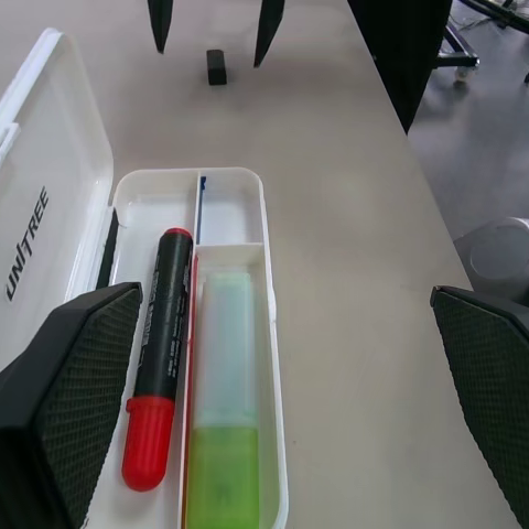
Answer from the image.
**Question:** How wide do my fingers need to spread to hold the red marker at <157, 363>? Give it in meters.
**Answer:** 0.016m

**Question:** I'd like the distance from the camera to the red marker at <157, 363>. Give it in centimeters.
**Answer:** 18.0cm

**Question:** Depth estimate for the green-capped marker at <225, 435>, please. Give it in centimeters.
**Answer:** 16.6cm

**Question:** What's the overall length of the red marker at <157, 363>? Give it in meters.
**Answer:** 0.121m

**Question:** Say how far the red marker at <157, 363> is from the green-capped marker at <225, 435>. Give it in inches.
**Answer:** 1.6in

